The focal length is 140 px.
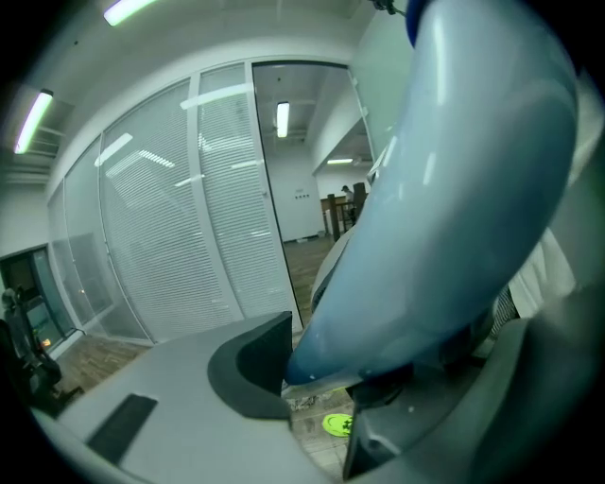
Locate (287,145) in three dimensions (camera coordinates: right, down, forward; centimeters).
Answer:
(-63.6, -327.3, 424.1)

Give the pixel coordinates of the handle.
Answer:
(454, 188)

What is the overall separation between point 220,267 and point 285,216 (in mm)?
3886

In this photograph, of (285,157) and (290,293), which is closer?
(290,293)

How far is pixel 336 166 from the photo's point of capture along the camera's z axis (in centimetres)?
490.5

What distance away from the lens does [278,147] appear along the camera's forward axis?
165.02 inches

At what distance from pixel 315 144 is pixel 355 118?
2.364 m

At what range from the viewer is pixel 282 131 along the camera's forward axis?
286.7 centimetres

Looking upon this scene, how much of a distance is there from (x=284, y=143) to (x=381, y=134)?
434.3 centimetres

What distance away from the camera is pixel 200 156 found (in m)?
0.782

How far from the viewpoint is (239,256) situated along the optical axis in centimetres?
98.7

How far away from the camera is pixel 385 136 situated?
2.832ft

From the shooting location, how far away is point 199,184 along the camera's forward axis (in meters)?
0.815

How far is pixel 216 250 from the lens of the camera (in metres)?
0.932

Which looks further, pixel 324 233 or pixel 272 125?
pixel 324 233

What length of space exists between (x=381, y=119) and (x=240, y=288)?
171.6 cm

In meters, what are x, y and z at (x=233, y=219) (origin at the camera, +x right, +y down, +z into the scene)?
(-0.516, -0.158, 0.928)

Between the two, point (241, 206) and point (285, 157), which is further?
point (285, 157)
